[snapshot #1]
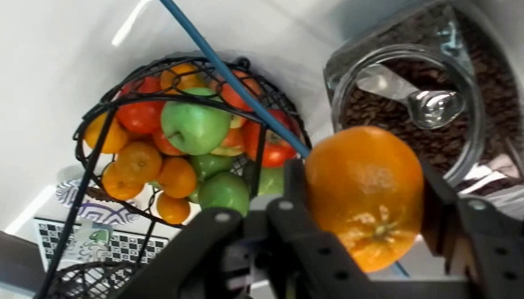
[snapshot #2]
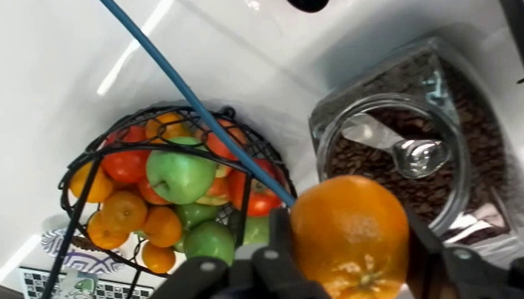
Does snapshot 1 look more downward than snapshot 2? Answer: Yes.
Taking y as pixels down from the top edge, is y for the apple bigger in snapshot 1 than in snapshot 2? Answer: No.
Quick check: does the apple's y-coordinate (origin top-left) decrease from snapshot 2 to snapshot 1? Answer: Yes.
